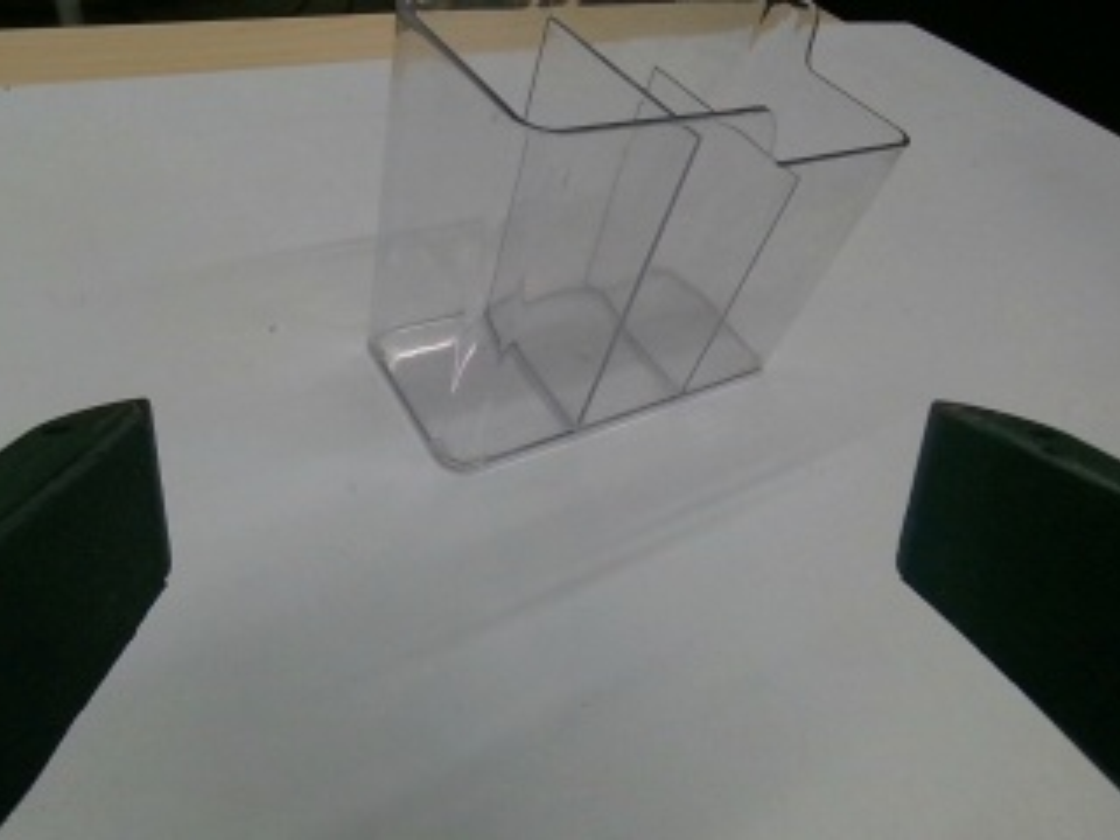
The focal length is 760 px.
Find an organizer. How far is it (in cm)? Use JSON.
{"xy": [635, 166], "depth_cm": 15.2}
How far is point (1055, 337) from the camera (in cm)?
30.9
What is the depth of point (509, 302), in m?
0.167
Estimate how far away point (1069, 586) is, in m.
0.072
